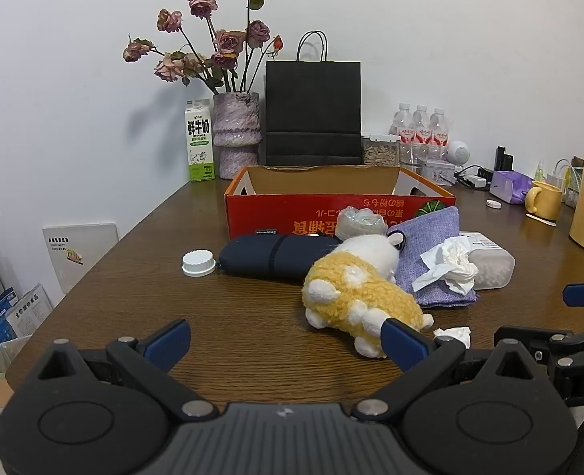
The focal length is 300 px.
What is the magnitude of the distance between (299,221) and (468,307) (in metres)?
0.240

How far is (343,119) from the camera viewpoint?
29.82 inches

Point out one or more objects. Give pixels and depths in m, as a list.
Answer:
- open red cardboard box [341, 211]: 0.370 m
- yellow-and-white plush toy animal [359, 295]: 0.222 m

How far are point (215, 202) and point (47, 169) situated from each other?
0.894 meters

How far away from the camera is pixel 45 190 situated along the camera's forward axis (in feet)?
3.045

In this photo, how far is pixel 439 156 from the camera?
848mm

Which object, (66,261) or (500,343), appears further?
(66,261)

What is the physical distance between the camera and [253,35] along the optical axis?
607 mm

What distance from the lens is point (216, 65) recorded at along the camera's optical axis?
0.627m

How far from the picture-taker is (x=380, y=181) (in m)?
0.616

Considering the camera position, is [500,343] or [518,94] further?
[518,94]

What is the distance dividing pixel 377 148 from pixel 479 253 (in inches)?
22.30

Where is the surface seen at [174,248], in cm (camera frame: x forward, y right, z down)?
(41.8, -17.3, 1.5)

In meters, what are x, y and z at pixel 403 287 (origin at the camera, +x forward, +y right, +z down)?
(0.284, 0.113, 0.050)

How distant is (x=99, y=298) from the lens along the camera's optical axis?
29.3cm

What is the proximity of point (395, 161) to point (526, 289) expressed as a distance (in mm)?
588

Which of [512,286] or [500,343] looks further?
[512,286]

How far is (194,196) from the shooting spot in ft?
2.212
